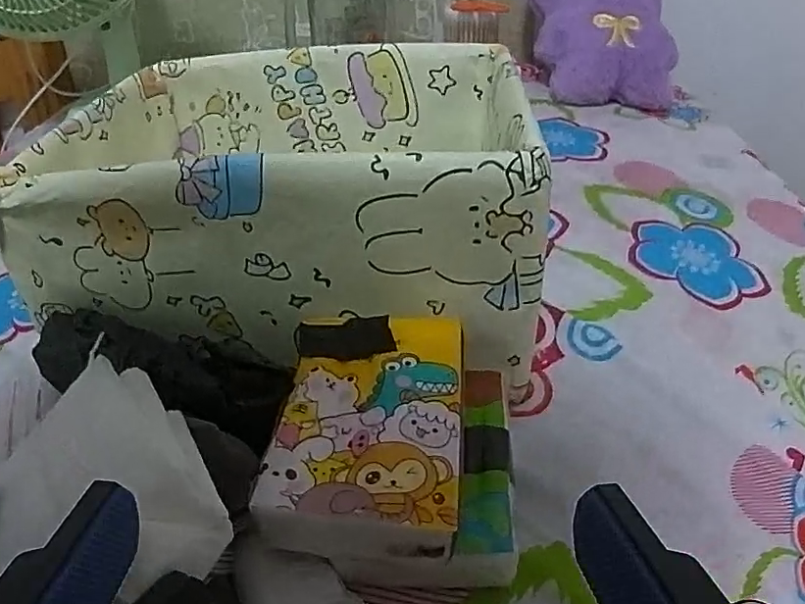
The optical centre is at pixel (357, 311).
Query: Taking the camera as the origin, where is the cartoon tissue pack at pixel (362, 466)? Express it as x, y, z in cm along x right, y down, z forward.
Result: (0.2, 3.5, 14.7)
